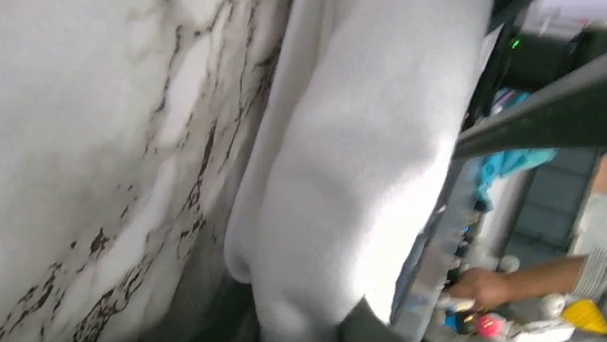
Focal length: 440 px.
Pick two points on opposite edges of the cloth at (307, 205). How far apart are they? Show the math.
Real size ≈ 4.9 cm
Edge pixels: (241, 187), (415, 236)
Size in the image = sqrt((415 - 241)^2 + (236 - 187)^2) = 181 px
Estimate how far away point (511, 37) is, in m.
0.46
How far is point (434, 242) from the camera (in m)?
0.54
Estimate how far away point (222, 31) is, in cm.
9.3
